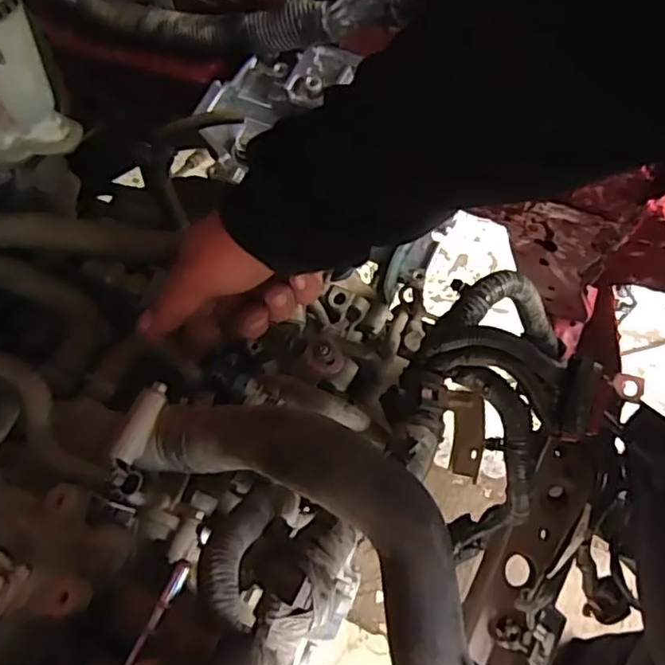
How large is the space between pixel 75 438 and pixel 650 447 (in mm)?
375

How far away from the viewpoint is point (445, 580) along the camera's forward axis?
0.34 m

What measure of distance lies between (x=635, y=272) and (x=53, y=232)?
1.746 feet

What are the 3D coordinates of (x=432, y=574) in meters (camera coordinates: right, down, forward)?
(0.054, 0.127, 0.339)

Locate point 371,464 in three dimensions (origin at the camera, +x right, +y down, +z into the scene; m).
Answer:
(0.023, 0.072, 0.351)

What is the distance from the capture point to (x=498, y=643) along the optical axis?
2.340 ft

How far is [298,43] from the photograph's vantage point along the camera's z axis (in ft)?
1.90

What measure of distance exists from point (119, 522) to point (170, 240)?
0.20 meters

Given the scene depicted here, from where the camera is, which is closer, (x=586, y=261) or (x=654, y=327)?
(x=586, y=261)

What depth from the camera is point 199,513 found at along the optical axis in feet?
1.51

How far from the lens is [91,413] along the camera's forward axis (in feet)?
1.55

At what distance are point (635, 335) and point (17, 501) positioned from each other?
1.32 metres

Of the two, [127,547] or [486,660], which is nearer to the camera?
[127,547]

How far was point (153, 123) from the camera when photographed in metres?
0.72

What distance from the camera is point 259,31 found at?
565 mm

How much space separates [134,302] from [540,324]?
0.39 meters

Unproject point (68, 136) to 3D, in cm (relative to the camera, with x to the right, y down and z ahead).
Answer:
(-17.0, -12.8, 41.7)

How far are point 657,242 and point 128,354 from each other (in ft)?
1.51

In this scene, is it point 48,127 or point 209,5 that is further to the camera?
point 209,5

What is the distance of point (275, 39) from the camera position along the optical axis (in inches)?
22.59

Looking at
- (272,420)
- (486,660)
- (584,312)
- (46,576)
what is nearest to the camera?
(46,576)

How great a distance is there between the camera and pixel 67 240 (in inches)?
18.05

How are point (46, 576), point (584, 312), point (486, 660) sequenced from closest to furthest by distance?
point (46, 576), point (486, 660), point (584, 312)
